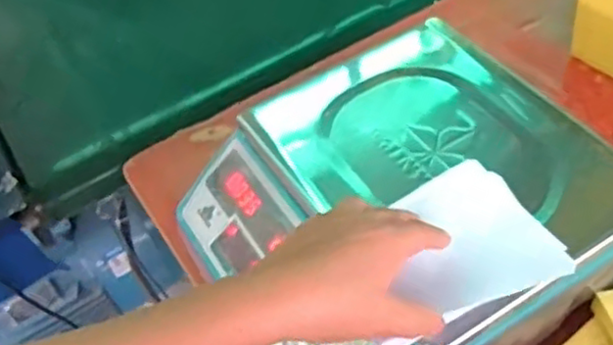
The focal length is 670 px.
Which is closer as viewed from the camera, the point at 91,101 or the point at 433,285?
the point at 433,285

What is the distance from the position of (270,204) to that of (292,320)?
0.219 m

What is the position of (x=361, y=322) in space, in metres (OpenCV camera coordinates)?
(0.032, 0.086, 0.375)

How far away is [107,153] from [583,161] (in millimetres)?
509

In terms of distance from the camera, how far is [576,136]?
0.538 m

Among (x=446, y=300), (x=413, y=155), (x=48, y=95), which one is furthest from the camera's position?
(x=48, y=95)

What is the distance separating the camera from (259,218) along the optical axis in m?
0.580

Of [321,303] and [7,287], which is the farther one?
[7,287]

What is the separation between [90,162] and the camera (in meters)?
0.766

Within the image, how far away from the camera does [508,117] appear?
56.0cm

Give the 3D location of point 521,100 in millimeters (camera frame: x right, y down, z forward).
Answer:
(185, -61, 570)

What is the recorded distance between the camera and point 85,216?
4.106 ft

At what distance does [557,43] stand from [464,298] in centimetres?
47.4

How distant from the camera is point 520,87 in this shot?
1.905ft

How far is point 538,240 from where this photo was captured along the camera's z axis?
18.37 inches

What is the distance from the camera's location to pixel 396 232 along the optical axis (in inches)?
15.80

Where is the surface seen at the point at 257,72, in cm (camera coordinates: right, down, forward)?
(-5.9, -12.2, 85.4)

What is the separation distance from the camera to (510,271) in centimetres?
44.9

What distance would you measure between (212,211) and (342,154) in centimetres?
13.4

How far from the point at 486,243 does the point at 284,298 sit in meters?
0.175

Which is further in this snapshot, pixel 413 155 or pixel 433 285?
pixel 413 155

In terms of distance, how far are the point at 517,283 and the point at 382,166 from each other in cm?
15.4

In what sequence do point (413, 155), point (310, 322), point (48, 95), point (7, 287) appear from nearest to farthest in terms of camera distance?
1. point (310, 322)
2. point (413, 155)
3. point (7, 287)
4. point (48, 95)
